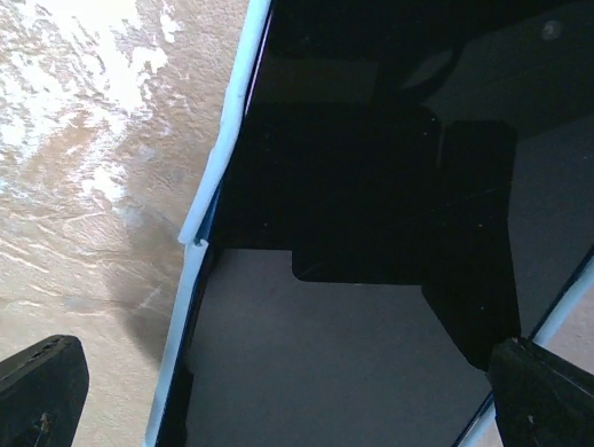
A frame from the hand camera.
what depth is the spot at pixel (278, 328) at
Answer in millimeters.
104 millimeters.
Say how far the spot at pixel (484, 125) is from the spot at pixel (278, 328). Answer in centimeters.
6.1 centimeters.
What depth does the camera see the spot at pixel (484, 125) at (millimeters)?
81 millimeters.
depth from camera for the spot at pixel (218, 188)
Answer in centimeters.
8.8 centimeters.
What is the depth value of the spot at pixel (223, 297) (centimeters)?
10.0 centimeters.
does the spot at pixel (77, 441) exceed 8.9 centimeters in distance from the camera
Yes.
